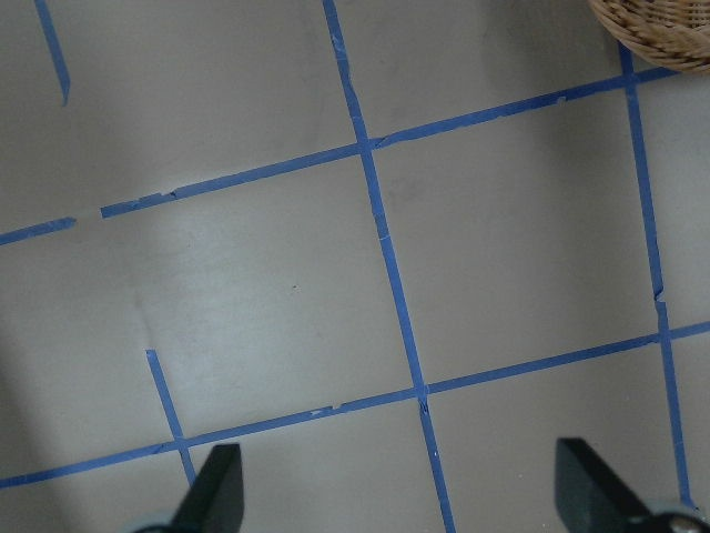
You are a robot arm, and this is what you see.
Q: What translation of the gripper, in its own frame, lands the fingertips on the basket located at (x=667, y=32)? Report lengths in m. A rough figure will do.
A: 0.24 m right / 0.22 m up / 0.28 m forward
